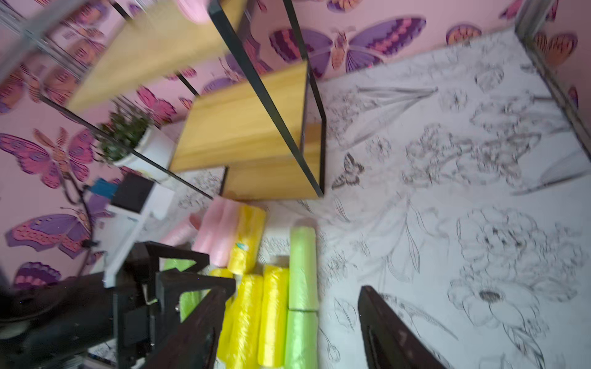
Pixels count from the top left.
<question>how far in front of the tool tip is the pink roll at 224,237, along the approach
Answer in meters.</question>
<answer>0.301</answer>
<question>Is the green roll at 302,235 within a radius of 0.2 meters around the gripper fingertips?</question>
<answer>No</answer>
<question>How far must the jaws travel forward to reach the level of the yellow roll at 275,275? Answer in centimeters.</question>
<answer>20.8</answer>
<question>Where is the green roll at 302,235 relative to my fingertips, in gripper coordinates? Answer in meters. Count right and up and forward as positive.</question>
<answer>[0.021, -0.178, 0.253]</answer>
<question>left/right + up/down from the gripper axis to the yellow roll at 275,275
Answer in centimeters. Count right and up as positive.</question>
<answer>[-2.9, -23.1]</answer>
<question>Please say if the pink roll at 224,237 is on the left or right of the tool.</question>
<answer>left</answer>
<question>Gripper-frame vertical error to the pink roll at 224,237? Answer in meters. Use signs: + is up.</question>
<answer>-0.226</answer>
